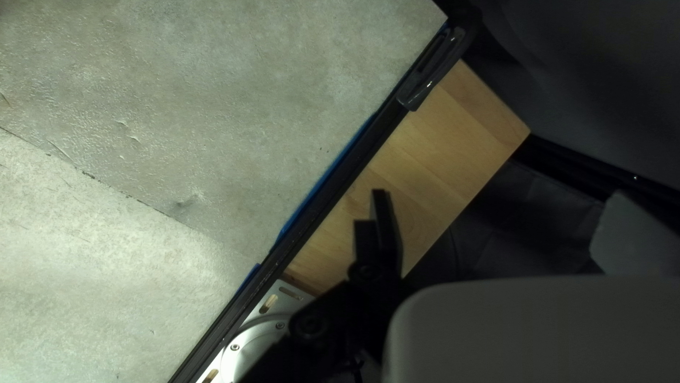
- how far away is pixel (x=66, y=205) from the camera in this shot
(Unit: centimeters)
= 34.0
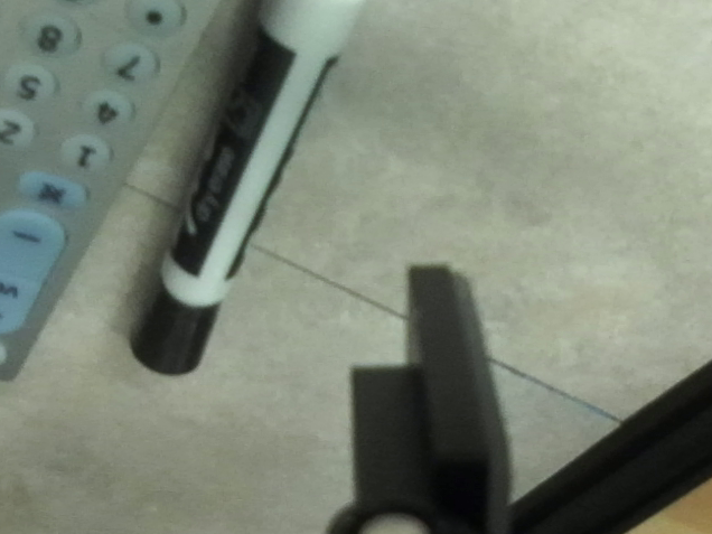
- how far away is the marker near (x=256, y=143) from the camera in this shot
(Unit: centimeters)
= 24.3
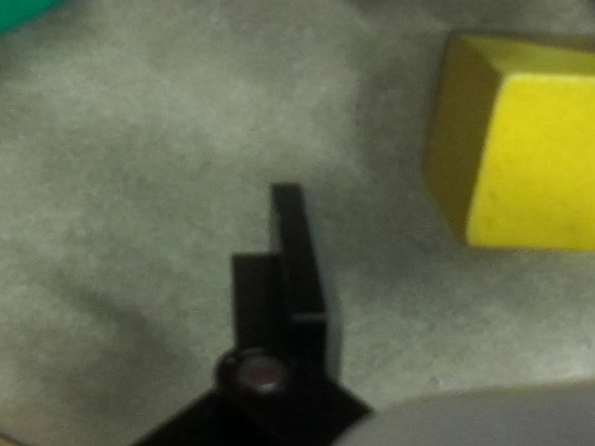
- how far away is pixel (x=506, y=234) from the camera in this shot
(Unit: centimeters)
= 14.9
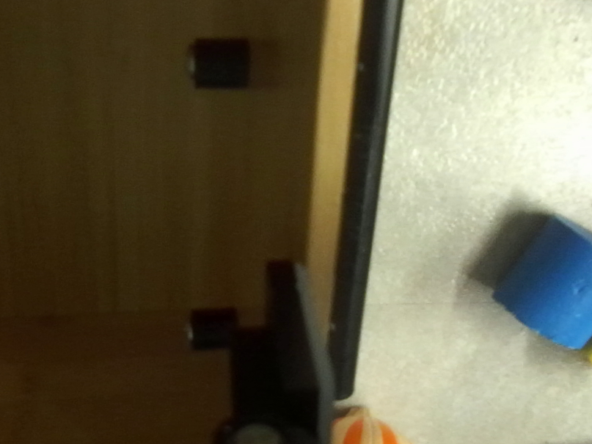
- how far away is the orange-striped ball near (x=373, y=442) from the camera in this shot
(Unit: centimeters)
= 31.6
